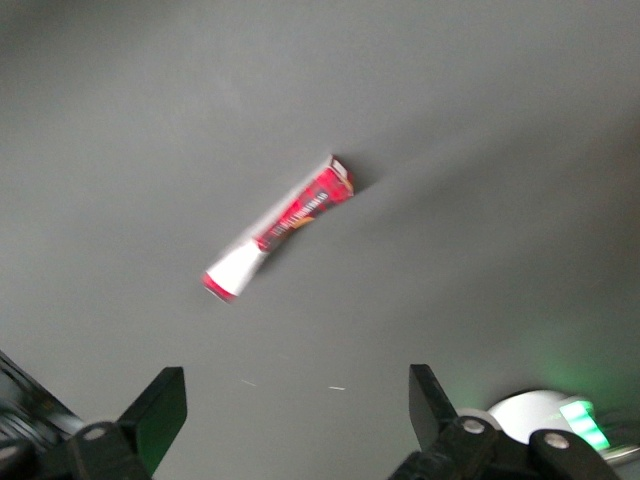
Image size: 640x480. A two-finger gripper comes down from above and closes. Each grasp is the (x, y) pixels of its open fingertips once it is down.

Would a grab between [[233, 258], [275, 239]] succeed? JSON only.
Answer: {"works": false, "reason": "too_narrow"}

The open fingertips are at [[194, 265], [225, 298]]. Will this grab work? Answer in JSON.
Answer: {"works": false, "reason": "slips"}

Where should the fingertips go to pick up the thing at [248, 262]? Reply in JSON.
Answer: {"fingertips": [[258, 215], [285, 241]]}

